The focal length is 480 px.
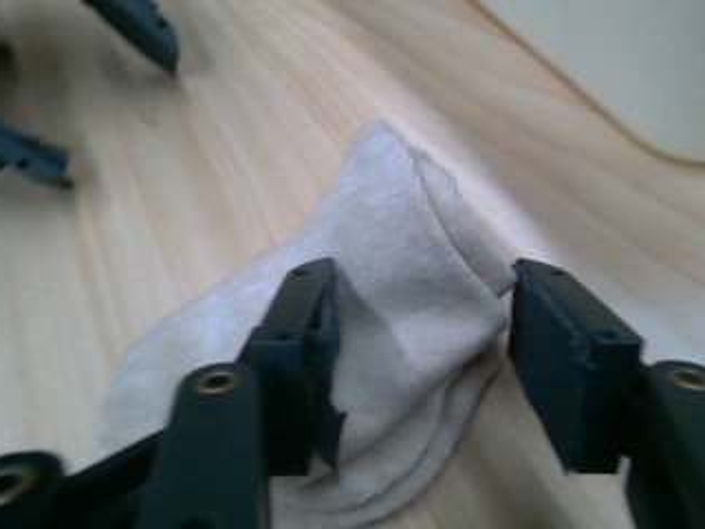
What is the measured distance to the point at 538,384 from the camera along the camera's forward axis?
0.081 m

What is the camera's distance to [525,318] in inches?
3.38

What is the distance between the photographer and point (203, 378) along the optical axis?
6.6cm

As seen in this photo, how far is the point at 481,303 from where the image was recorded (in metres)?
0.091

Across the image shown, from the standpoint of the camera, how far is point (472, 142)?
146 millimetres

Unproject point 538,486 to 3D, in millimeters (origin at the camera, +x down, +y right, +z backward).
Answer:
(47, 40, -99)

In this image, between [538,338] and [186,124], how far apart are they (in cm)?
15.7

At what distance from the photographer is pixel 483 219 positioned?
133 mm

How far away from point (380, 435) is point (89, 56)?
0.754ft

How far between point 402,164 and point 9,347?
140 mm

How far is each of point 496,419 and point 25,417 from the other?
5.19 inches

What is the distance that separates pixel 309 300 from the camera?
8.2cm

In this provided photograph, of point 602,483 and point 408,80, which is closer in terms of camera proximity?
point 602,483

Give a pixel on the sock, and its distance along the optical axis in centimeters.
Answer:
(402, 221), 9.4 centimeters

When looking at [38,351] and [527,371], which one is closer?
[527,371]

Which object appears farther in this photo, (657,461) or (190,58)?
(190,58)

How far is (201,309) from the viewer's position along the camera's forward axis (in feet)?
0.405

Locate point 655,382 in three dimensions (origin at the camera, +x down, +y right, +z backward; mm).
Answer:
(16, 40, -61)
